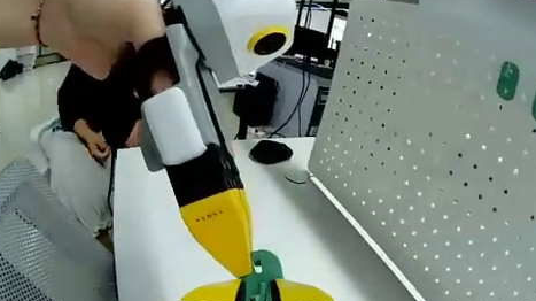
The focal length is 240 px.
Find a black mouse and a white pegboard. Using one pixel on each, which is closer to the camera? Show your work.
Black mouse: at (269, 153), depth: about 54.7 cm
White pegboard: at (432, 164), depth: about 25.4 cm
Compare the depths: 25.4 < 54.7
Answer: white pegboard
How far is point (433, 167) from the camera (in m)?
0.252
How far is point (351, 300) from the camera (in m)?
0.265
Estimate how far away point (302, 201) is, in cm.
43.3
